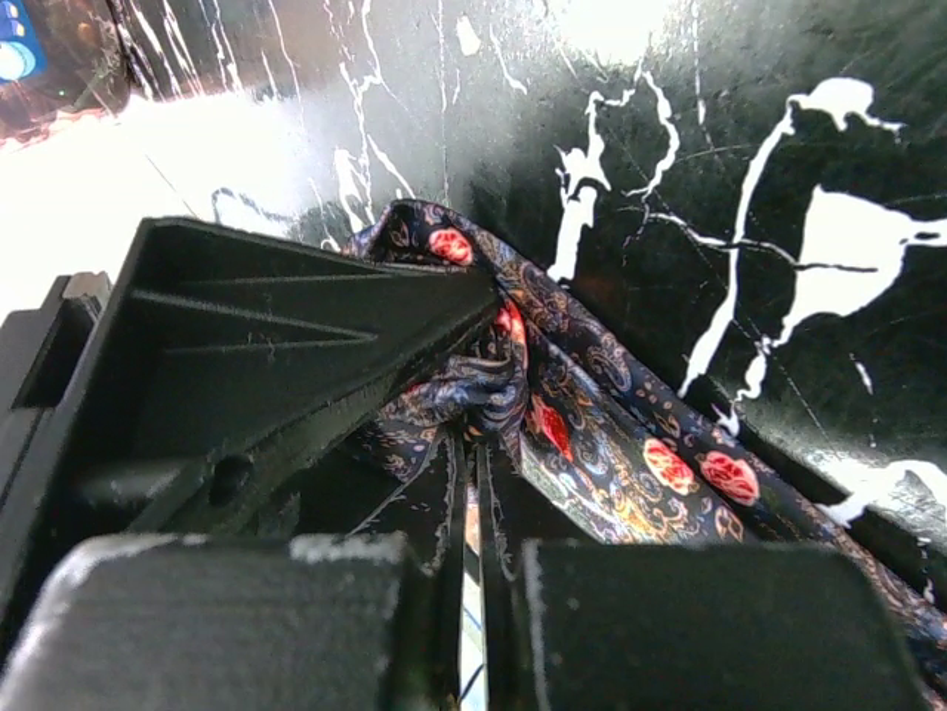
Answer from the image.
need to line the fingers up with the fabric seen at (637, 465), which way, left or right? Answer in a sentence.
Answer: Horizontally, the fabric seen at (637, 465) is offset from the gripper to the right.
